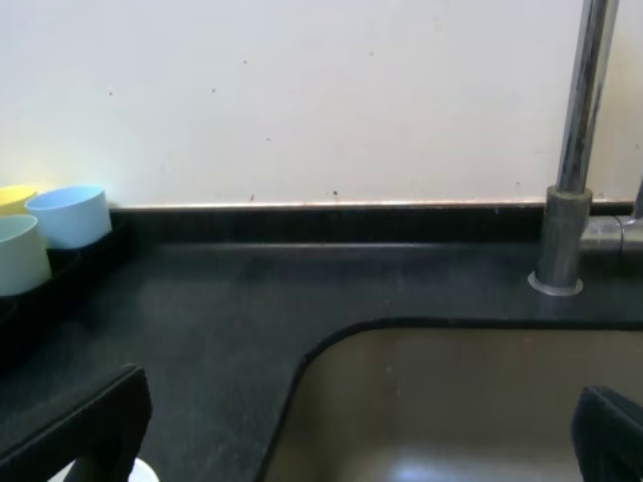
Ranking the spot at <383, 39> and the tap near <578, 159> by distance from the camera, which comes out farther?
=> The spot at <383, 39>
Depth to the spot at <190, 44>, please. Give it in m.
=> 0.466 metres
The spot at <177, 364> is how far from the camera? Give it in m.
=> 0.363 metres
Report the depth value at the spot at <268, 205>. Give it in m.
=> 0.517 metres
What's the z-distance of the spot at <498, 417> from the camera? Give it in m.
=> 0.282 metres
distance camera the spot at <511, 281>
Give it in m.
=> 0.402 metres
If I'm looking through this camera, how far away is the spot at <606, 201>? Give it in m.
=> 0.453 metres
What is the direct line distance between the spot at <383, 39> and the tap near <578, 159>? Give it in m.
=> 0.217 metres
